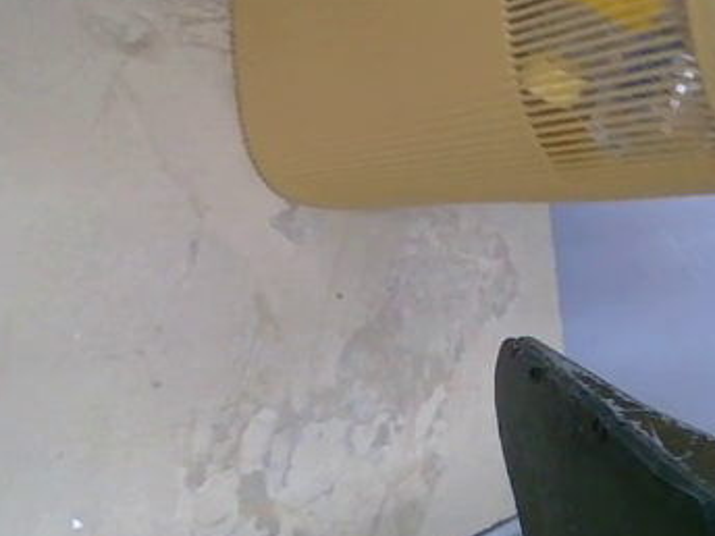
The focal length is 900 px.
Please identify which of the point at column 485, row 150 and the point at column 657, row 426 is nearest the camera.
Between the point at column 485, row 150 and the point at column 657, row 426, the one that comes first in depth is the point at column 657, row 426.
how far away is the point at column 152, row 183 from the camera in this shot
Seen from the camera, the point at column 152, row 183 lies at a depth of 49.9cm.
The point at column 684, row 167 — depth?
The point at column 684, row 167 sits 41.0cm from the camera.
